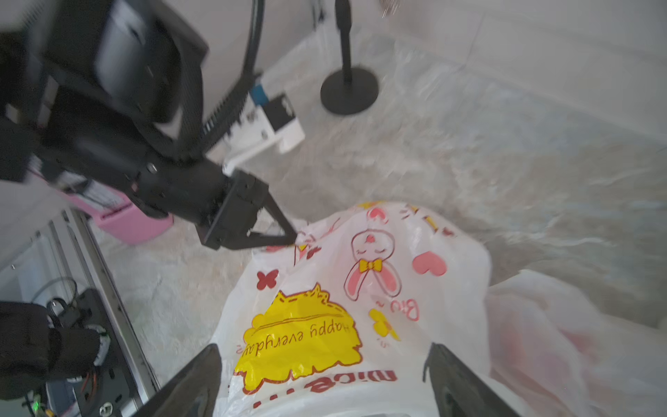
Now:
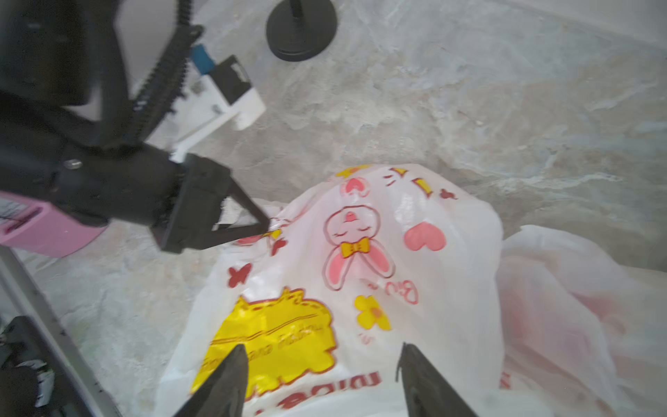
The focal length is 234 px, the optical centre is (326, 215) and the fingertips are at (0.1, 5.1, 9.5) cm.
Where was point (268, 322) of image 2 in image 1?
[301, 312]
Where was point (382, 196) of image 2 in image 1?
[398, 226]
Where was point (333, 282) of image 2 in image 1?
[350, 293]
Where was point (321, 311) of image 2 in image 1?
[345, 314]
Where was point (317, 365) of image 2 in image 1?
[345, 358]
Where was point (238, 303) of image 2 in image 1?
[276, 296]
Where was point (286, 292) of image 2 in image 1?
[317, 289]
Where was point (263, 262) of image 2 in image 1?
[290, 268]
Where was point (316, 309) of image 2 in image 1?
[340, 312]
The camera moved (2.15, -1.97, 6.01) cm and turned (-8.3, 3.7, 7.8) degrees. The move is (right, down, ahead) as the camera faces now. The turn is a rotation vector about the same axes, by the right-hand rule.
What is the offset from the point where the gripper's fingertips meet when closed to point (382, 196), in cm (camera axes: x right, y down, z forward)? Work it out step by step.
Match in image 1: (398, 226)
Lens distortion: small, but non-square pixels can throw off triangulation
Depth ≈ 20.3 cm
Right of the camera ≈ 4.9 cm
Down from the camera ≈ -1.5 cm
Offset = (right, down, depth) − fingertips = (4.9, -1.5, 20.3) − (0.1, 5.1, 9.5) = (4.8, -6.6, 10.8) cm
Between the fingers? no
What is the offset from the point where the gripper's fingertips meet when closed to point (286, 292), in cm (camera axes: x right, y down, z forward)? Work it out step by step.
Match in image 1: (317, 289)
Lens distortion: small
Without the rotation = (317, 289) rotated by (8.3, -3.7, -7.8) degrees = (310, 255)
Shift in y = 255 − 292 = -37 px
Pixels from centre = 255 − 215 = 40 px
Depth = (focal length × move down − pixels from centre × move ahead) ÷ shift = (234 × (-1.97) − 40 × 6.01) ÷ (-37) = (-460.98 − 240.4) ÷ (-37) = -701.38 ÷ (-37) = 19.0 cm
Right of the camera ≈ -3.2 cm
Down from the camera ≈ 5.8 cm
Offset = (right, down, depth) − fingertips = (-3.2, 5.8, 19.0) − (0.1, 5.1, 9.5) = (-3.3, 0.7, 9.5) cm
Between the fingers? no
